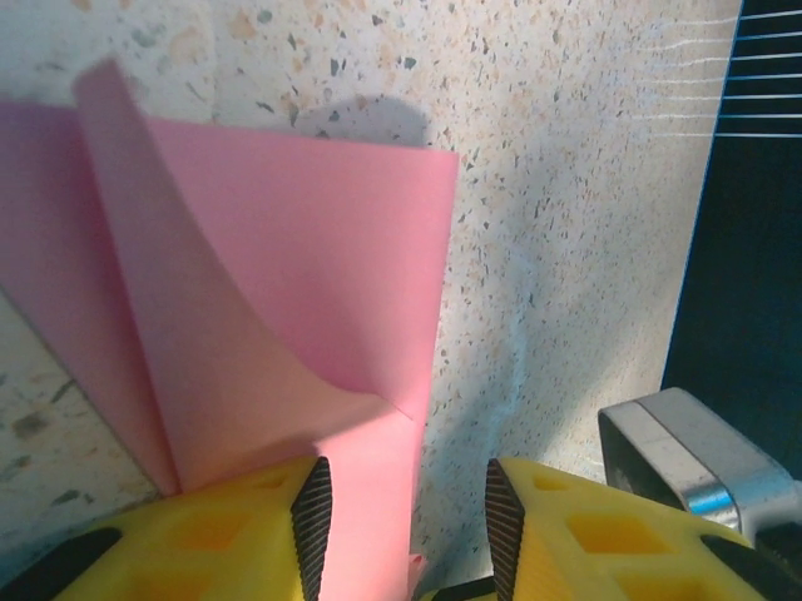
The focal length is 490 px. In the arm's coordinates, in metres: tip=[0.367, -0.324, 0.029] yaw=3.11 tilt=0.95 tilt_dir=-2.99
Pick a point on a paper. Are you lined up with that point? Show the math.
Paper: at (234, 284)
Spot straight below the gripper: (342, 447)
Gap right in the picture ≈ -0.020 m
Gap up in the picture ≈ 0.040 m
Picture right, in the arm's axes = (cos(yaw), sin(yaw)) = (cos(3.11), sin(3.11)) = (-1.000, 0.032)
Picture up, in the arm's axes = (-sin(yaw), cos(yaw)) = (-0.032, -1.000)
Move = gap right × picture right + gap up × picture up = -0.020 × (-1.000, 0.032) + 0.040 × (-0.032, -1.000) = (0.019, -0.041) m
New position = tip + move = (0.367, -0.324) + (0.019, -0.041) = (0.386, -0.365) m
Length of the move = √(0.019² + (-0.041)²) = 0.045 m
Lined up (within 0.02 m)? 0.045 ≥ 0.02, so no
